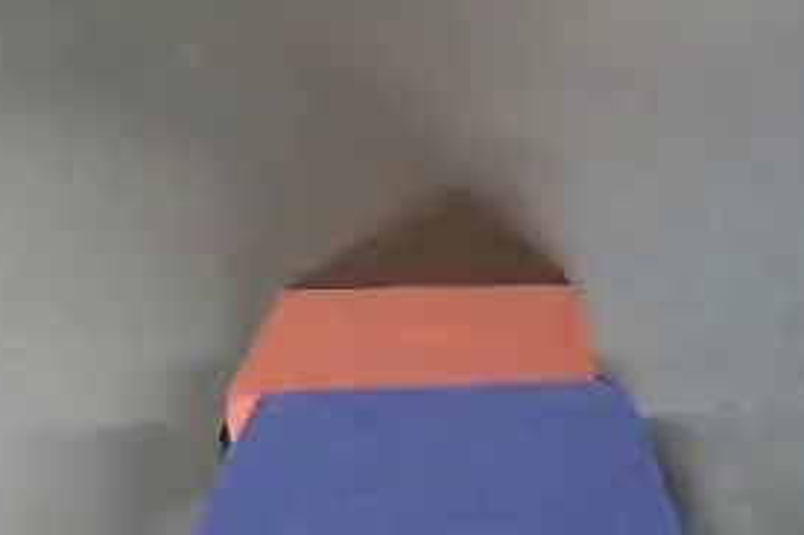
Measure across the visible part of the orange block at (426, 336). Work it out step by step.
Physical size ≈ 6.8 cm
Endpoints: (240, 367), (581, 311)
Apparent size = sqrt((581 - 240)^2 + (367 - 311)^2) = 346 px
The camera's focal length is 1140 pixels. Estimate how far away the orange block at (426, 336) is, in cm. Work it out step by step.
Depth = focal length * physical size / apparent size = 1140 * 6.8 / 346 = 22.4 cm
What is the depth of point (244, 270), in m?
0.240
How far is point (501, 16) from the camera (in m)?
0.224
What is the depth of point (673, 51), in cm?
22.7
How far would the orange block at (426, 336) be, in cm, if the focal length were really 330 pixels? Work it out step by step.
Depth = focal length * physical size / apparent size = 330 * 6.8 / 346 = 6.5 cm
